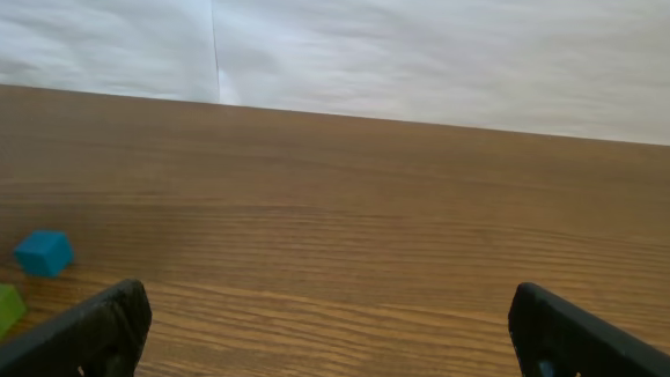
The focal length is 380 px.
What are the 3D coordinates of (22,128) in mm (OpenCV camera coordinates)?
(-434, -83, 512)

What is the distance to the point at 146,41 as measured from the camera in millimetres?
586

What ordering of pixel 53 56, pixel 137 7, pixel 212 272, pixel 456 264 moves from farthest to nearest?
pixel 53 56 > pixel 137 7 > pixel 456 264 > pixel 212 272

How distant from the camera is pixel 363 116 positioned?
2.073 feet

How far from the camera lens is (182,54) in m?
0.59

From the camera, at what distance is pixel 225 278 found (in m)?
0.32

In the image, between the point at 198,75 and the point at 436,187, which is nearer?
the point at 436,187

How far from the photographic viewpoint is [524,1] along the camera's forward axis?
51.7cm

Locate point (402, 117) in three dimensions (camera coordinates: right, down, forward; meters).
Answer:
(0.110, -0.117, 0.626)

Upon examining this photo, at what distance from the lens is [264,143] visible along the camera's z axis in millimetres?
530

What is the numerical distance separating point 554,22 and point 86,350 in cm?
63.4

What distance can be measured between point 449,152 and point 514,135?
14.3 centimetres

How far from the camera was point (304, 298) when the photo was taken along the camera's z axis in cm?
31.1

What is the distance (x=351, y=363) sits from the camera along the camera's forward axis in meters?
0.27

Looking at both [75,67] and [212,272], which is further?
[75,67]

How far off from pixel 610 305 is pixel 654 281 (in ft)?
0.23

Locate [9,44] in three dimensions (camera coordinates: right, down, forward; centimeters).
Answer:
(-53.5, -23.7, 60.5)

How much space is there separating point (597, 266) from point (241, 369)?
0.34 meters

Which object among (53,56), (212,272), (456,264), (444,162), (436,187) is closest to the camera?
(212,272)

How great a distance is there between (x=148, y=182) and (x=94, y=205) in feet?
0.20

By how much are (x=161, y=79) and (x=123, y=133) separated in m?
0.14

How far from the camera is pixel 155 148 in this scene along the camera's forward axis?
1.622 ft

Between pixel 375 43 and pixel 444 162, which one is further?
pixel 375 43
